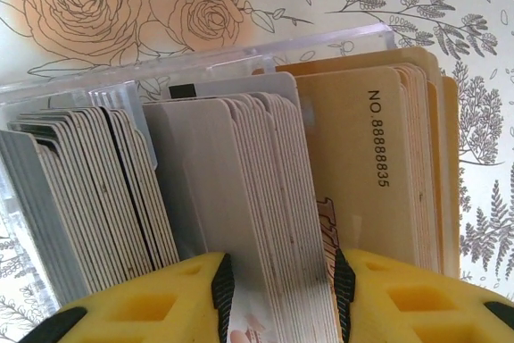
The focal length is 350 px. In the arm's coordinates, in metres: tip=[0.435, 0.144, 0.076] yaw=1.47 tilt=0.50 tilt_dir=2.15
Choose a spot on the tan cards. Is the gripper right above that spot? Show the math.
Tan cards: pixel (374, 171)
Where the gripper would land: (283, 266)
Offset right in the image ≈ 0.027 m
Offset up in the image ≈ 0.024 m
Image right, in the arm's axes = (cos(yaw), sin(yaw)) = (cos(1.47), sin(1.47)) = (0.101, 0.995)
Image up, in the arm's axes = (-sin(yaw), cos(yaw)) = (-0.995, 0.101)
Move = offset right · image right + offset up · image up = 0.027 · (0.101, 0.995) + 0.024 · (-0.995, 0.101) = (-0.021, 0.029) m
New position = tip + move = (0.435, 0.144) + (-0.021, 0.029) = (0.414, 0.173) m
Distance to move = √((-0.021)² + 0.029²) = 0.036 m
Lined up (within 0.02 m)? 0.036 ≥ 0.02, so no
